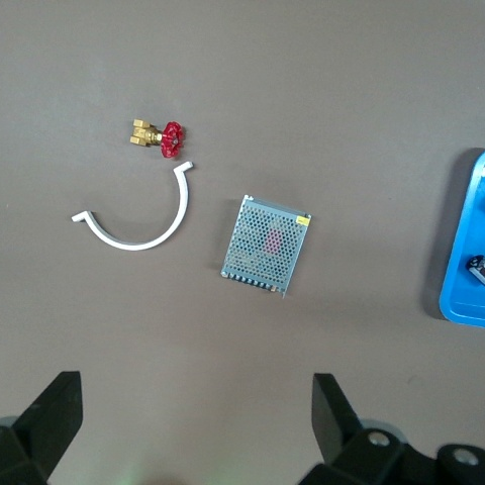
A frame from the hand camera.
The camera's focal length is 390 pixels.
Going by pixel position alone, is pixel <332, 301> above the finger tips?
yes
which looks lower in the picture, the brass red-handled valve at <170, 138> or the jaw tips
the jaw tips
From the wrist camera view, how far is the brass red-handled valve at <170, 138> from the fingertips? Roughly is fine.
44 cm
